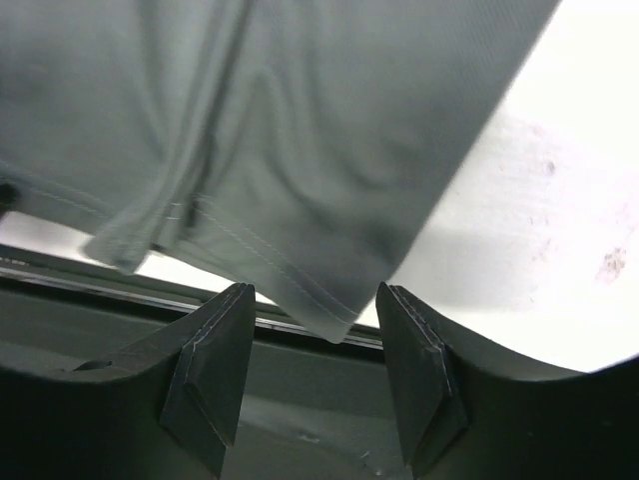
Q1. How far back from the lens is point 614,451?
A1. 3.7 cm

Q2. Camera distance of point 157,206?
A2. 17.8 cm

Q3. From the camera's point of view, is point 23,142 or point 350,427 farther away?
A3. point 350,427

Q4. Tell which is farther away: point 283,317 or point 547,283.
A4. point 283,317

